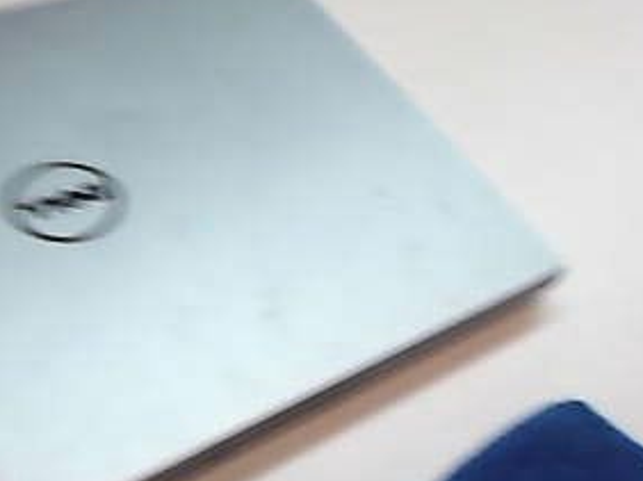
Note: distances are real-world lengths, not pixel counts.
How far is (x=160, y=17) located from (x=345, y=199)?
128 mm

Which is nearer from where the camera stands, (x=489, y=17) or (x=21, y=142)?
(x=21, y=142)

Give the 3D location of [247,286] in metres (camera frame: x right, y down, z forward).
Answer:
(-0.026, 0.016, 0.369)

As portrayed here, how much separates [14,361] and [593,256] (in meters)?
0.244

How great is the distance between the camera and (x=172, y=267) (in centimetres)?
36.8

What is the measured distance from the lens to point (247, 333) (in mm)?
355

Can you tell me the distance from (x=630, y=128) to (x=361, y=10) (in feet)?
0.487

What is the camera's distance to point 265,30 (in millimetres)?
471

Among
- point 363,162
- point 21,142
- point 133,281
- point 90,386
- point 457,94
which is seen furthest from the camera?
point 457,94

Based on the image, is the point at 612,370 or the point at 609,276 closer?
the point at 612,370

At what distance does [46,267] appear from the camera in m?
0.357

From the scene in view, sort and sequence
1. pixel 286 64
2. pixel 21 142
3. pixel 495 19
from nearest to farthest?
pixel 21 142
pixel 286 64
pixel 495 19

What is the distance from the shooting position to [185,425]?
32.7 centimetres

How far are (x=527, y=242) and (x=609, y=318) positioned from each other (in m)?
0.047

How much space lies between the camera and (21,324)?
1.114 ft

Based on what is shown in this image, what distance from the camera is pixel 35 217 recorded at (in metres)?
0.371

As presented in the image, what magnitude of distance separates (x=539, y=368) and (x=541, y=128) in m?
0.145

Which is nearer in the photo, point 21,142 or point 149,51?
point 21,142

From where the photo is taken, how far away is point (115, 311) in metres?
0.351

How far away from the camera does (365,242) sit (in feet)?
1.298

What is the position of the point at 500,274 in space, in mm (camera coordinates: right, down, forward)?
(69, 13, 399)

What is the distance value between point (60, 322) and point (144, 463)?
0.059m

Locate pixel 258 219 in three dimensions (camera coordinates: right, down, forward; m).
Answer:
(-0.024, -0.008, 0.392)
